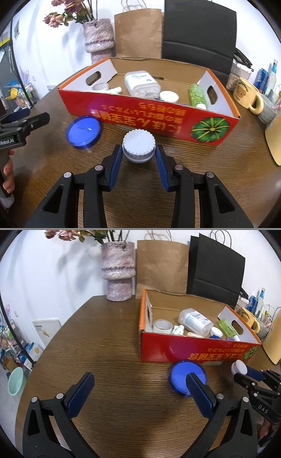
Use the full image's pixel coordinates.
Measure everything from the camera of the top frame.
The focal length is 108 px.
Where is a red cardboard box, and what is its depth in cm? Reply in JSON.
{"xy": [140, 112], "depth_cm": 14.5}
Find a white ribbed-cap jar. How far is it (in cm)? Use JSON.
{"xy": [138, 143], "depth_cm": 11.4}
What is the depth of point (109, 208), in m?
0.093
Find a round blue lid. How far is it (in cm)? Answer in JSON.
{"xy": [84, 132], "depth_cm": 16.3}
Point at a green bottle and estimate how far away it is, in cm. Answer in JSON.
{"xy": [197, 96], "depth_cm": 20.2}
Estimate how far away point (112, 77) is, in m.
0.342
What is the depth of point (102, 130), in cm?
18.2
